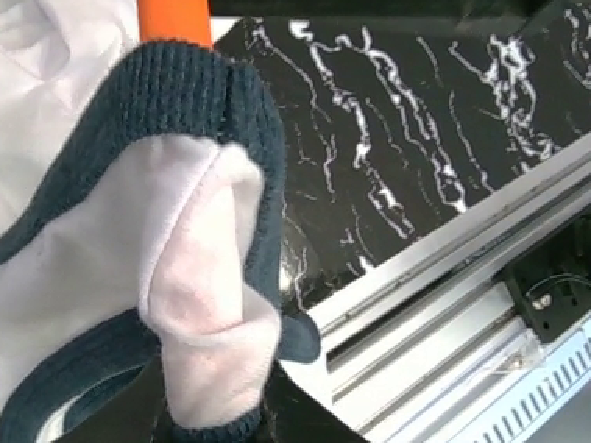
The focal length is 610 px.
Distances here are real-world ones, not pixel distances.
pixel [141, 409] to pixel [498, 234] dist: 45.5 centimetres
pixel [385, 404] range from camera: 41.7 centimetres
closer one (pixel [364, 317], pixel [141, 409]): Pixel [141, 409]
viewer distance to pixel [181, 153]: 8.4 centimetres
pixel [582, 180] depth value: 57.4 centimetres
